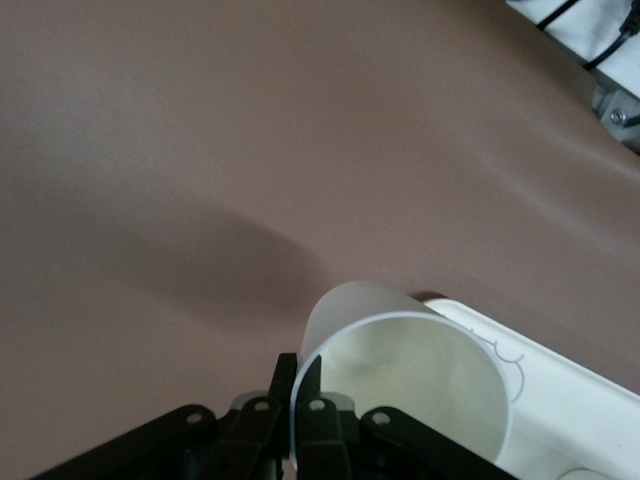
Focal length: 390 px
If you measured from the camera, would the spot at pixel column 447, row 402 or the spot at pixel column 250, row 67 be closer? spot at pixel column 447, row 402
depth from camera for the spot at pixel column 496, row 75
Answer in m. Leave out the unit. 0.30
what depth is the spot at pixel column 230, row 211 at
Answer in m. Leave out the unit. 0.28
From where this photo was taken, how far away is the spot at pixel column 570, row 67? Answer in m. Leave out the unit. 0.31
